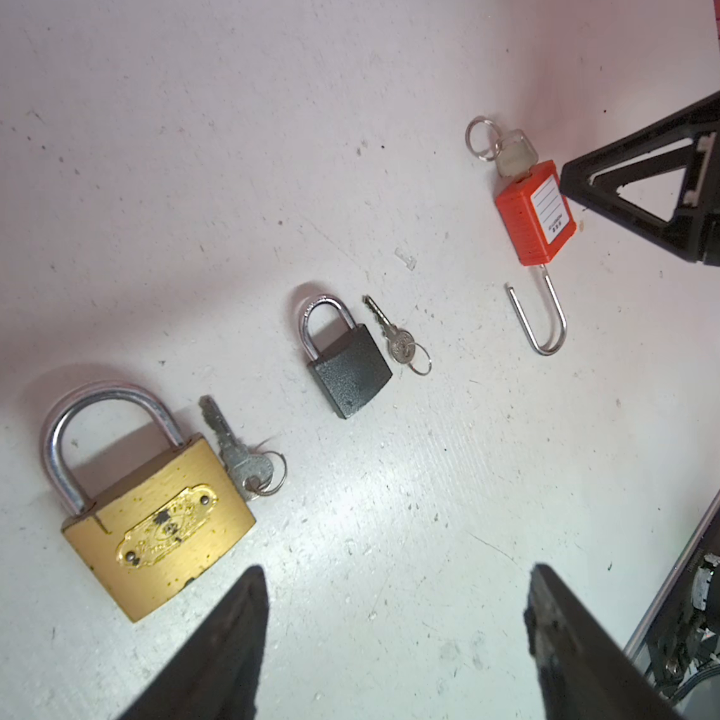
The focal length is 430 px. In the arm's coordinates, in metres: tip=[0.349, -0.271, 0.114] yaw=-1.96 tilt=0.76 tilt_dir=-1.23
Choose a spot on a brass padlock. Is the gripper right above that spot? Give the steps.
Brass padlock: at (154, 524)
Spot straight below the gripper: (254, 486)
Error right in the picture ≈ -0.038 m
Error up in the picture ≈ -0.003 m
Picture right, in the arm's axes = (cos(yaw), sin(yaw)) = (cos(-1.96), sin(-1.96)) = (-0.379, -0.925)
Picture up, in the arm's axes = (-sin(yaw), cos(yaw)) = (0.925, -0.379)
Move = error right × picture right + error up × picture up = -0.038 × (-0.379, -0.925) + (-0.003) × (0.925, -0.379) = (0.012, 0.036) m
Target = tip + move = (0.349, -0.271) + (0.012, 0.036) = (0.361, -0.235) m
Length of the move = √(0.012² + 0.036²) = 0.038 m
Lined up (within 0.02 m)? 0.038 ≥ 0.02, so no
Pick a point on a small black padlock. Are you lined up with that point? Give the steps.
Small black padlock: at (350, 372)
Spot straight below the gripper: (254, 486)
Error right in the picture ≈ 0.040 m
Error up in the picture ≈ 0.043 m
Picture right, in the arm's axes = (cos(yaw), sin(yaw)) = (cos(-1.96), sin(-1.96)) = (-0.379, -0.925)
Picture up, in the arm's axes = (-sin(yaw), cos(yaw)) = (0.925, -0.379)
Move = error right × picture right + error up × picture up = 0.040 × (-0.379, -0.925) + 0.043 × (0.925, -0.379) = (0.025, -0.053) m
Target = tip + move = (0.349, -0.271) + (0.025, -0.053) = (0.374, -0.324) m
Length of the move = √(0.025² + (-0.053)²) = 0.059 m
Lined up (within 0.02 m)? 0.059 ≥ 0.02, so no
